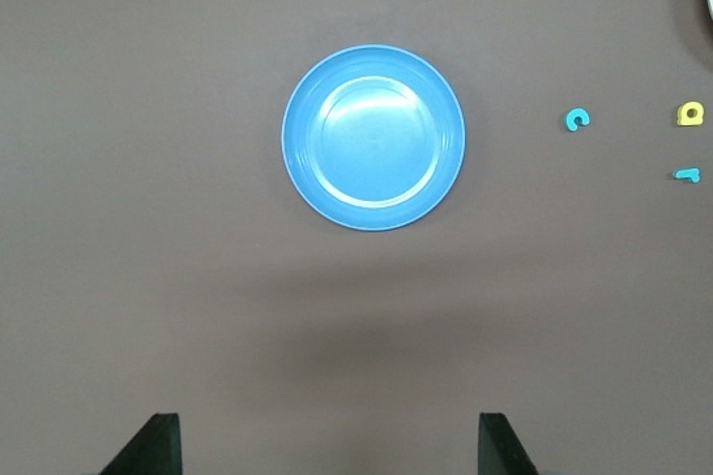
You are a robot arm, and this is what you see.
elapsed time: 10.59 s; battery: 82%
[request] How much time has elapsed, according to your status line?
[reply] 10.59 s
[request] Give me the side offset to the blue plate at (374, 137), measured from the fingertips. In m, please.
[reply] Right: 0.022m.
[request] How far forward of the tool tip is the blue plate at (374, 137), along the tool axis? In m, please.
[reply] ~0.411m.
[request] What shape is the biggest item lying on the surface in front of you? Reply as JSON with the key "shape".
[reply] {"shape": "round"}
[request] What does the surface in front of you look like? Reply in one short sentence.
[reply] It is a plain, smooth, grey-brown surface.
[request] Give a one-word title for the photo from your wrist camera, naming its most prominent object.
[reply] Plate
